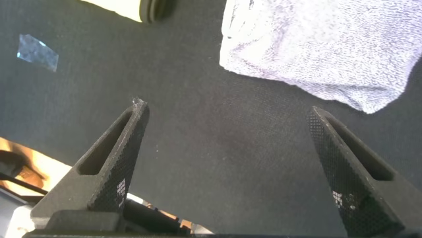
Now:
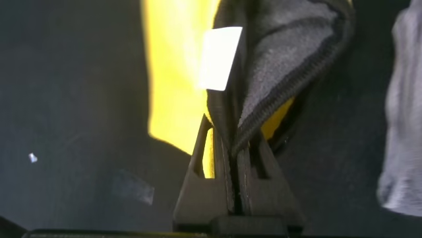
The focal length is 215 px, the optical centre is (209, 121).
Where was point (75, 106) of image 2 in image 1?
out of view
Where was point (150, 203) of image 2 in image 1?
[54, 70]
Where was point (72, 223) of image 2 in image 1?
out of view
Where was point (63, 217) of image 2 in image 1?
out of view
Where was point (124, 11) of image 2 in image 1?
out of view
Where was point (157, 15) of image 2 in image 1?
out of view
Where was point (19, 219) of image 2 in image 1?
out of view
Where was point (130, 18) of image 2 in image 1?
out of view
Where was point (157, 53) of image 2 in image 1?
out of view
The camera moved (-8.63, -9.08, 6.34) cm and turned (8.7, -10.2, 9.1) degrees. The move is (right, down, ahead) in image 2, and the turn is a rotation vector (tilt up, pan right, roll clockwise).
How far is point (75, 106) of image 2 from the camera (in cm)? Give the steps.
Match in image 1: out of view, so can't triangulate
Estimated depth ≈ 27.0 cm
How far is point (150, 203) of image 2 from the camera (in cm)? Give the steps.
Match in image 1: (54, 70)
Lens distortion: small
Corrected for the turn = (54, 70) rotated by (-8.7, 10.2, -9.1) degrees = (105, 126)
Shift in y = 126 − 203 = -77 px
Pixels from centre = 126 − 121 = 5 px
Depth = (focal length × move down − pixels from centre × move ahead) ÷ shift = (215 × (-9.08) − 5 × 6.34) ÷ (-77) = (-1952.2 − 31.7) ÷ (-77) = -1983.9 ÷ (-77) = 25.8 cm
